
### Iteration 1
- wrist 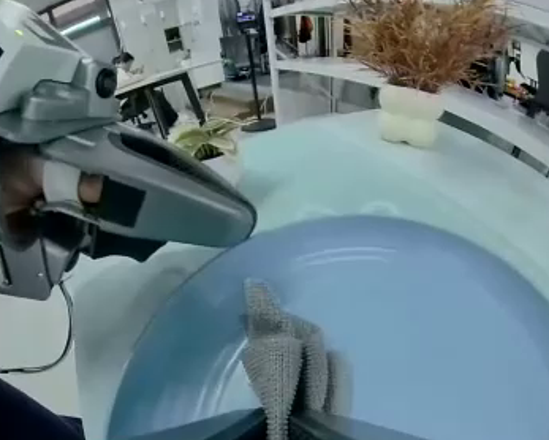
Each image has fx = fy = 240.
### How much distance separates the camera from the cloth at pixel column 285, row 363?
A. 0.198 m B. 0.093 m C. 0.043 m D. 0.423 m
B

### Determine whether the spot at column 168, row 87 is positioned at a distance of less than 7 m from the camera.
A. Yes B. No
A

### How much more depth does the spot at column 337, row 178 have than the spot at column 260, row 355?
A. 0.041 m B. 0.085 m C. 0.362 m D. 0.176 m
D


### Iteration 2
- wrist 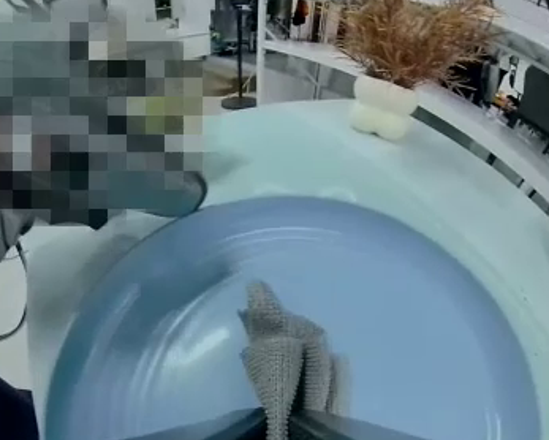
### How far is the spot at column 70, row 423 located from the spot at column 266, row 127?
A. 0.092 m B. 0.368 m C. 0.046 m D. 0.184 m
B

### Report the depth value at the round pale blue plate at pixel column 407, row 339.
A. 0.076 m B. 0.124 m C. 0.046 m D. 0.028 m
B

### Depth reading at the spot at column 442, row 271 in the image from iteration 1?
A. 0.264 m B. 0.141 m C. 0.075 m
B

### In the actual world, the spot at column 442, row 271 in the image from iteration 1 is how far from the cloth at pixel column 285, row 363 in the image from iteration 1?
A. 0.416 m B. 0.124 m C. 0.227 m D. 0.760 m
B

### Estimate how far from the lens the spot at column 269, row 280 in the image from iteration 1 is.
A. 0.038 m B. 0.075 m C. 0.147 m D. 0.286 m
C

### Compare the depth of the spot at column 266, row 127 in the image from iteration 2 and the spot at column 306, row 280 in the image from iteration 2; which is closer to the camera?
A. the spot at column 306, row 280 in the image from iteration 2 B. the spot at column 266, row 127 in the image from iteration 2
A

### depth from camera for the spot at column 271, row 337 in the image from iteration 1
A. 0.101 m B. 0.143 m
A

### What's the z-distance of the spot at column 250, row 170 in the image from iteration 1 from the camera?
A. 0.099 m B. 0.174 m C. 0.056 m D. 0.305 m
D

